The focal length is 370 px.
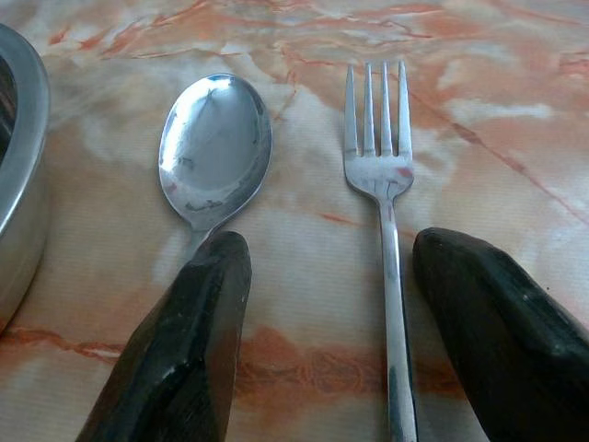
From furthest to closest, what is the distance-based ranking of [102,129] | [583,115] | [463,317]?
[102,129] → [583,115] → [463,317]

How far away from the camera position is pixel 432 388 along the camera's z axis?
89 mm

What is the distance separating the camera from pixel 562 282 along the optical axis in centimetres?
10.0

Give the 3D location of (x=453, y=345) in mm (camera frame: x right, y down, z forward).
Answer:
(37, 29, 84)

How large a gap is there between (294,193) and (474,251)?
6.1cm

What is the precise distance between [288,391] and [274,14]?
18.5cm

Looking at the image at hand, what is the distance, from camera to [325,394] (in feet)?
0.294

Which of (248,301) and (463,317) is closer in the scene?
(463,317)

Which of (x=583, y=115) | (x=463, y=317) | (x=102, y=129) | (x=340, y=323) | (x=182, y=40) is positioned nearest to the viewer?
(x=463, y=317)

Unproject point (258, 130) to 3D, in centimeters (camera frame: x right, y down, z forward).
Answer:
(-1.3, -3.4, 14.0)

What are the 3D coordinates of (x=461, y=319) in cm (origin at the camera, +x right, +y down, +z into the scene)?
(3.6, 2.1, 7.8)

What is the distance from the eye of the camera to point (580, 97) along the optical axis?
0.138m

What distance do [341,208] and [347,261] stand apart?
0.063 ft

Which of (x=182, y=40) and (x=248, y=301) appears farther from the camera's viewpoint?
(x=182, y=40)

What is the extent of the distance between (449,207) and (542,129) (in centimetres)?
5.1

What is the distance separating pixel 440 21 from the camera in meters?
0.177

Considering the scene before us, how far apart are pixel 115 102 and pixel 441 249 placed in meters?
0.150

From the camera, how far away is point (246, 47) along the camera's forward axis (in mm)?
182

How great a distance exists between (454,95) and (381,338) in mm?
102

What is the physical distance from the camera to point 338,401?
0.089 meters

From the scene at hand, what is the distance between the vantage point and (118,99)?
16.7 centimetres

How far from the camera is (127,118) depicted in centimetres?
15.8
